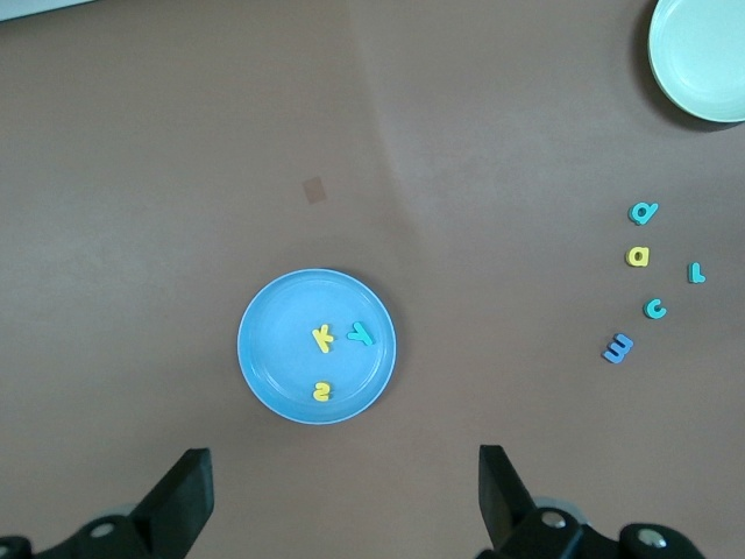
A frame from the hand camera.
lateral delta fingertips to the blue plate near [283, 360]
left 110 mm
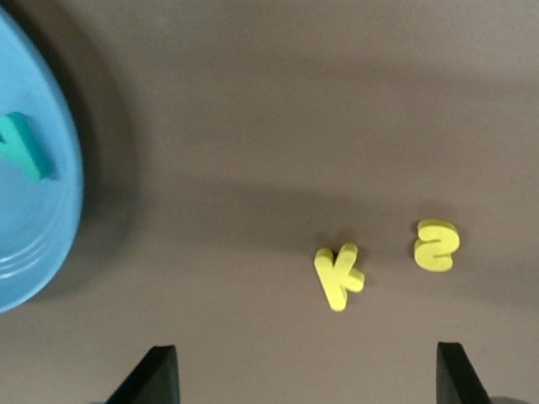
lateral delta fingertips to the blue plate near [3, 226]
left 168 mm
